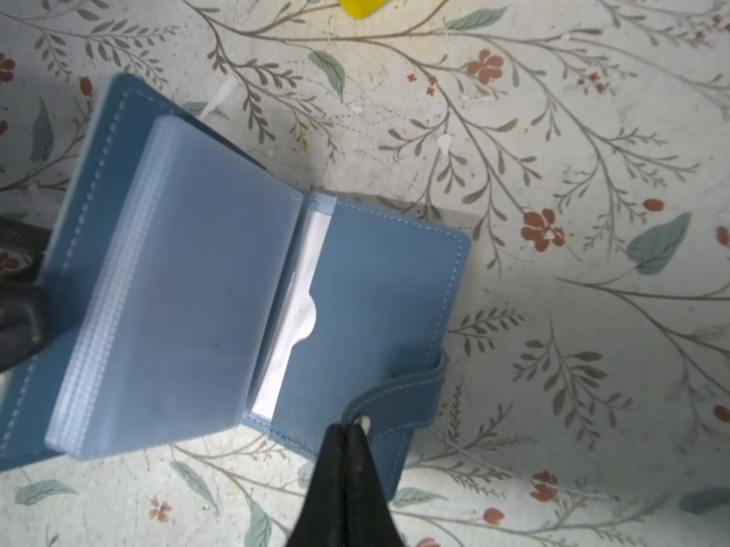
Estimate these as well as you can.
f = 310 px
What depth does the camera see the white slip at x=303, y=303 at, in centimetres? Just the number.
13.1
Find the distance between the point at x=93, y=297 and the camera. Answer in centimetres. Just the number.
7.8
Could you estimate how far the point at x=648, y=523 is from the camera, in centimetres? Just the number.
13.7
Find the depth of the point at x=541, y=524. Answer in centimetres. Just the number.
13.7
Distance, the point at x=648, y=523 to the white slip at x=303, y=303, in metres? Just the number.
0.169
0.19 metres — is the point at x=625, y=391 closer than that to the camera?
yes
